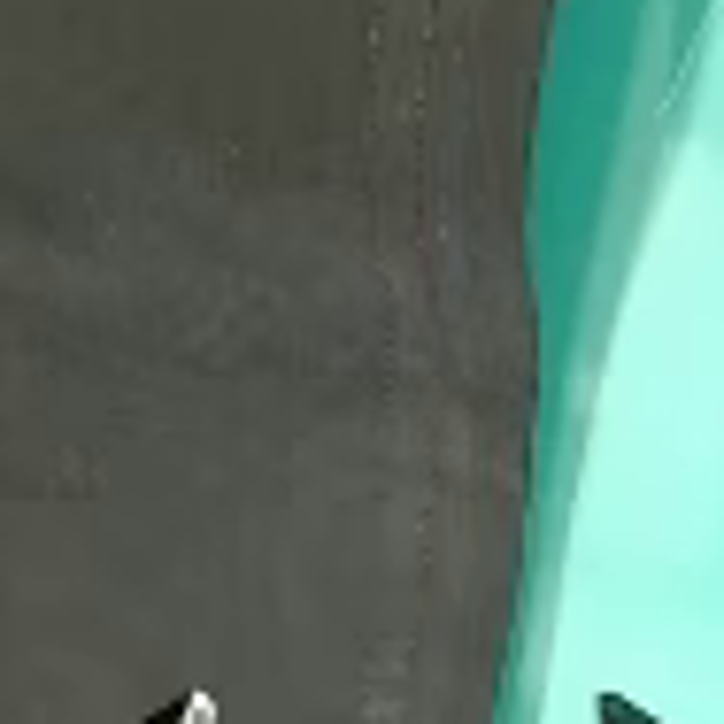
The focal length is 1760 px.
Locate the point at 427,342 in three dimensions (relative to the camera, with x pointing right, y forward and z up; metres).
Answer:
(0.009, 0.252, 0.003)

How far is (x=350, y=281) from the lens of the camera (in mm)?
253

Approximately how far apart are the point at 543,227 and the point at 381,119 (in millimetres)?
27

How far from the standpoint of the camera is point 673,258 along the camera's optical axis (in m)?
0.241

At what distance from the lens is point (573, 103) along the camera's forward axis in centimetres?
23.7

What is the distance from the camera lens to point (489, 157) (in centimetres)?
23.6

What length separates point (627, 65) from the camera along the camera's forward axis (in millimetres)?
233

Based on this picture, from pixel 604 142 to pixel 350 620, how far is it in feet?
0.286

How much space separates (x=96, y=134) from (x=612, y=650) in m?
0.109

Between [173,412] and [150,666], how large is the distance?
4.9 centimetres

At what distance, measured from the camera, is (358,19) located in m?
0.236

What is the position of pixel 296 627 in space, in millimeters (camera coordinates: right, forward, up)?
(-10, 281, -43)

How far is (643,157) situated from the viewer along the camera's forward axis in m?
0.237

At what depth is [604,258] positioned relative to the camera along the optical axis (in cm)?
24.4

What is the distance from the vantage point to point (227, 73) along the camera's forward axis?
247mm

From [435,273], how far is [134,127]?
0.048 metres

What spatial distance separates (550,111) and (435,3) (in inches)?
0.88

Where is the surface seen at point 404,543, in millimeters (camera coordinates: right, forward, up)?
(6, 268, -28)
